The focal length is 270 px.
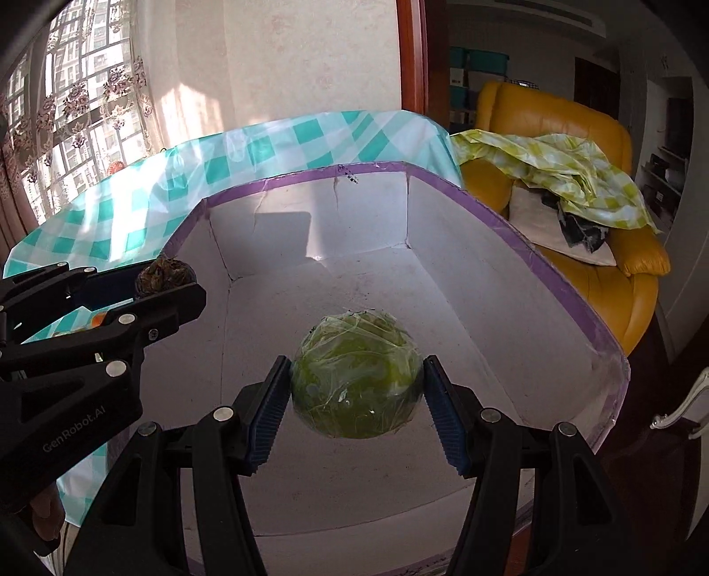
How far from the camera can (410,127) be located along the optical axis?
0.31m

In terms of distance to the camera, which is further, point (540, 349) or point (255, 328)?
point (255, 328)

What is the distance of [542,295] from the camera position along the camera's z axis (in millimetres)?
152

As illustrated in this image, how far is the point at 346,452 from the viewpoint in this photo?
0.18 metres

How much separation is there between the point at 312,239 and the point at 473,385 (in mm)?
246

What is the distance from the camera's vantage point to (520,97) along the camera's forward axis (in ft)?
2.71

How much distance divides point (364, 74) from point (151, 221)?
687 millimetres

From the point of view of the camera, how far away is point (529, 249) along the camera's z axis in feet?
0.52

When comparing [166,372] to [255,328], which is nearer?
[166,372]

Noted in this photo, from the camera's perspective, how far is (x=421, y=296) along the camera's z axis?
29.1 centimetres

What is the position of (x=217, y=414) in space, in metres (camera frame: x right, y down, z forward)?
(-0.042, 0.037, 0.070)

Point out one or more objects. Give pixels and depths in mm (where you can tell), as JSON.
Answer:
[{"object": "yellow armchair", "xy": [576, 133]}, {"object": "dark fruit", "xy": [164, 274], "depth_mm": 106}, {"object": "box", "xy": [510, 230], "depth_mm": 175}]

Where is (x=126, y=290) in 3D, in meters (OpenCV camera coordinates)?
(-0.123, -0.002, 0.109)

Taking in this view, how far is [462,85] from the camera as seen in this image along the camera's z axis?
2.71 m

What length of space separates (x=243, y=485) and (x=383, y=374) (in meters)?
0.16

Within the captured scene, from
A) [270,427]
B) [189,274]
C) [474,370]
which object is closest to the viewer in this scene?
[270,427]

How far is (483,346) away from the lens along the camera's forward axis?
9.15 inches

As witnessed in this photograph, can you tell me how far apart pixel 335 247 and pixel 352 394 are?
276mm
